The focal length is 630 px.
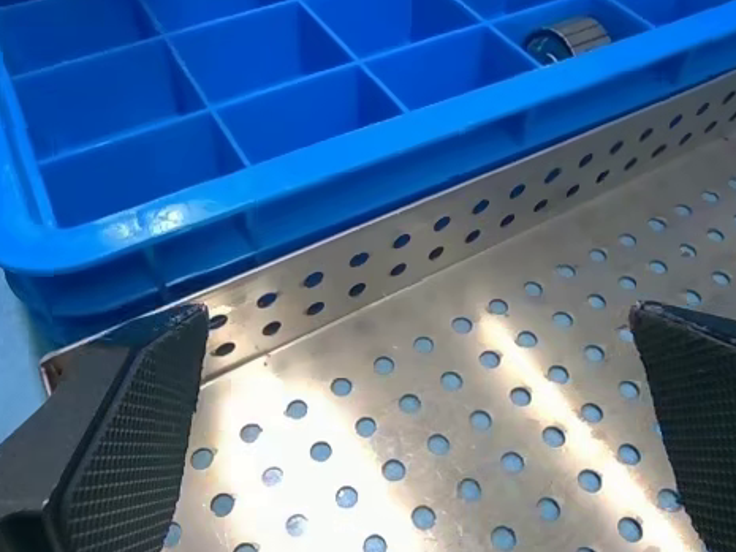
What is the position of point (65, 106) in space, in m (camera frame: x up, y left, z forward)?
(0.065, 0.116, 0.231)

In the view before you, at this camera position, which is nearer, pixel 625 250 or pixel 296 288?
pixel 296 288

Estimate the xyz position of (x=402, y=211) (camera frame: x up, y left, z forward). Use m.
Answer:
(0.020, -0.010, 0.190)

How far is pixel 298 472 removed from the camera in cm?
18.3

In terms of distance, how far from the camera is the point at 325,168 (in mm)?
174

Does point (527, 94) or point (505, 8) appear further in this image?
point (505, 8)

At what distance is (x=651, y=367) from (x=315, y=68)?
20.6 centimetres

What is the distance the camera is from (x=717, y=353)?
81mm

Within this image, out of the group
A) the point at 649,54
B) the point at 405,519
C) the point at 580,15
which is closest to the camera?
the point at 405,519

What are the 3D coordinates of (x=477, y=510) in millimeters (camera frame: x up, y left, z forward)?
(-66, -31, 179)

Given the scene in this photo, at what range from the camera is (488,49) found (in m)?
0.257

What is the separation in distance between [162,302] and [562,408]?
12.6 centimetres

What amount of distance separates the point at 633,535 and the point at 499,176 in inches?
4.45

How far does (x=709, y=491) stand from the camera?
8.3 centimetres

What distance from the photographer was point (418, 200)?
8.02 inches

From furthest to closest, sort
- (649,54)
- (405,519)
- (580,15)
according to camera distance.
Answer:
(580,15)
(649,54)
(405,519)

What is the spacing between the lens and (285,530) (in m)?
0.173

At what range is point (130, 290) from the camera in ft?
0.545

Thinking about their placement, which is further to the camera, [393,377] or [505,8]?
[505,8]

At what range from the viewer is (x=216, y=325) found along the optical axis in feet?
0.589

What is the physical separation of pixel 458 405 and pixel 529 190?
3.17 inches

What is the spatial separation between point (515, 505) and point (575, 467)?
0.074ft

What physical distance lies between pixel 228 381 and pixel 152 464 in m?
0.122
